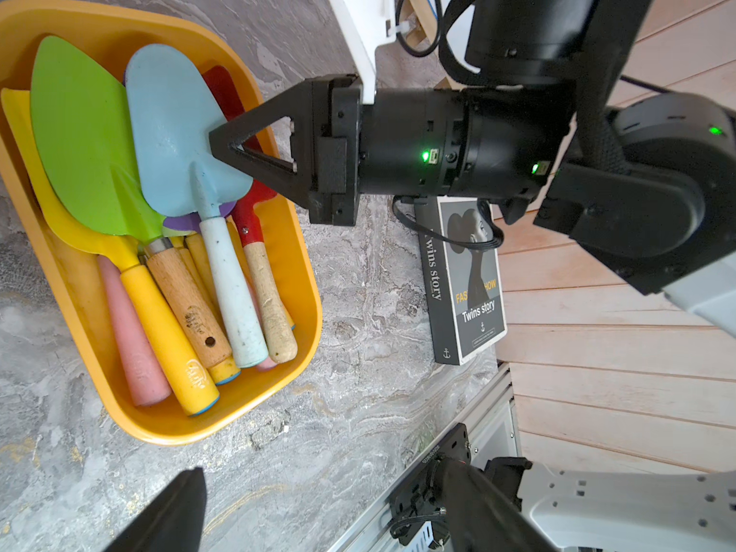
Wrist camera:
(1) With the yellow handle at pixel [187, 375] as the fixed target, is the green blade at pixel [82, 124] moved down or up in the image?
Solution: Down.
(2) Across the image, toward the green blade at pixel [82, 124], which way does the pale handle at pixel [242, 325] need to go? Left or right?
Solution: Left.
(3) Say whether the green blade at pixel [82, 124] appears up or down from the pale handle at pixel [242, 325] in the image.
Solution: Up.
(4) Give the horizontal direction the yellow handle at pixel [187, 375] has to move in to be centred in the image.
Solution: Right.
